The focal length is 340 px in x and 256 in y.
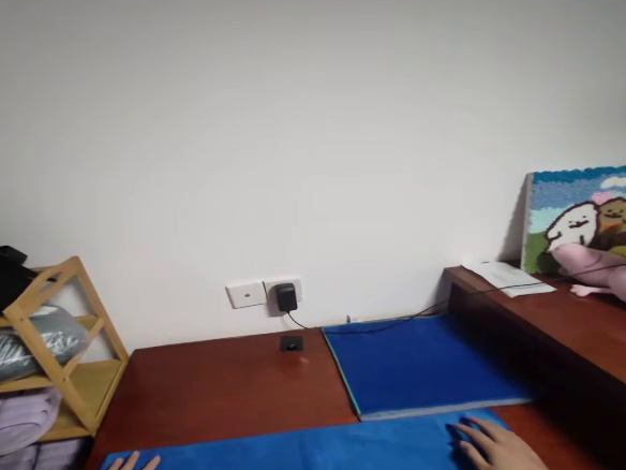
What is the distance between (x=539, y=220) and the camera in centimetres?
83.1

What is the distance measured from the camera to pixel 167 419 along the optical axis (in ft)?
2.00

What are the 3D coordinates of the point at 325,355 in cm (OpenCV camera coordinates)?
(2.3, 36.4, 77.4)

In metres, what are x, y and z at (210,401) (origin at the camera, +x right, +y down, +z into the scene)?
(-0.208, 0.440, 0.646)

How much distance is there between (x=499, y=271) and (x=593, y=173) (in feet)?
1.10

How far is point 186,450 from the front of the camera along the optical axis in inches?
21.43

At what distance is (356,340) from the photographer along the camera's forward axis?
82.1cm

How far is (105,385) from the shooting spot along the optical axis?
698 mm

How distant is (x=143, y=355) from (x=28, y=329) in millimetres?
391

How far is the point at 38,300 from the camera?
0.50 m

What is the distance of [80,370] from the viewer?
28.97 inches

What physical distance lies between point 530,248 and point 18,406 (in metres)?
1.19

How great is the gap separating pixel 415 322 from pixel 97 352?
2.616 feet

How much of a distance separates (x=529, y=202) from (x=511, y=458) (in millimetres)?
637

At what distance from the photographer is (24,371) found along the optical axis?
20.06 inches

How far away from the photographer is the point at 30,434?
563 mm

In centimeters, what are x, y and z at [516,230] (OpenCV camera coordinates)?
(47.6, -1.0, 87.4)
